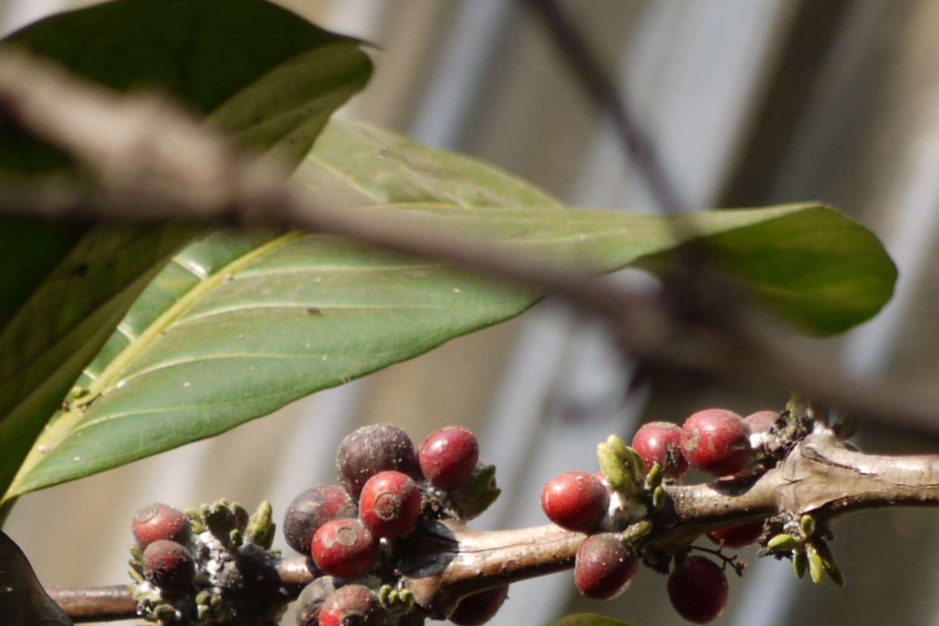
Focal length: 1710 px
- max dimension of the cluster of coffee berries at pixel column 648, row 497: 49 millimeters
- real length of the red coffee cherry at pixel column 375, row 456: 15 millimeters
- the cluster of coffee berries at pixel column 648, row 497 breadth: 34 millimeters
